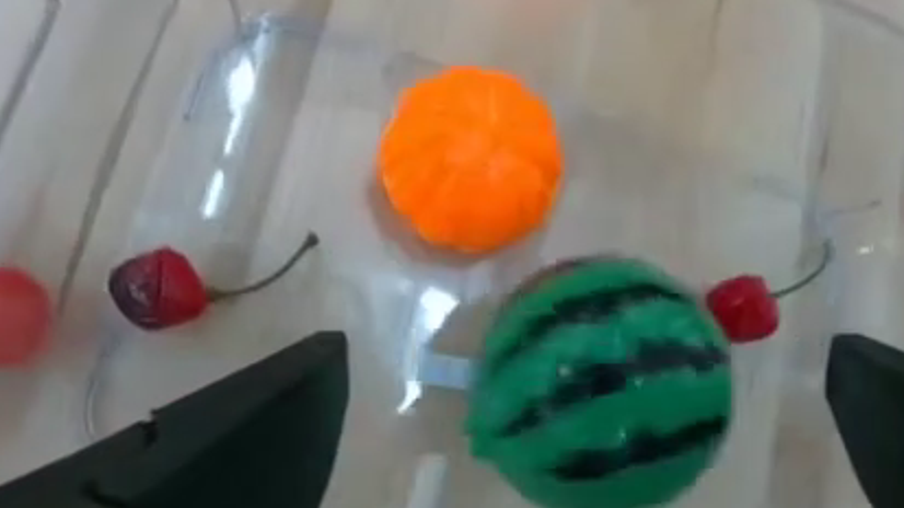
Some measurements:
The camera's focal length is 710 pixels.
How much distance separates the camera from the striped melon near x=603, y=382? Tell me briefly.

Around 16.3 centimetres.

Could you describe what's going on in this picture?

Several toy-like fruits sit in or around clear plastic on a pale surface, including cherries with stems, a ribbed orange piece and a round green one. Dark gripper fingers reach in from the lower left and right edges. A rounded red object is partly cut off at the left.

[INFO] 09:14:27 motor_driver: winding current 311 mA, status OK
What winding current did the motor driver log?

The motor driver logged a winding current of 311 mA.

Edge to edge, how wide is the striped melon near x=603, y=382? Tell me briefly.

6.4 centimetres, roughly.

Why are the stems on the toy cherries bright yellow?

The cherry stems aren't bright yellow; they look dark and brownish-green.

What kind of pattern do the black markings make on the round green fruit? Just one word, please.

Stripes

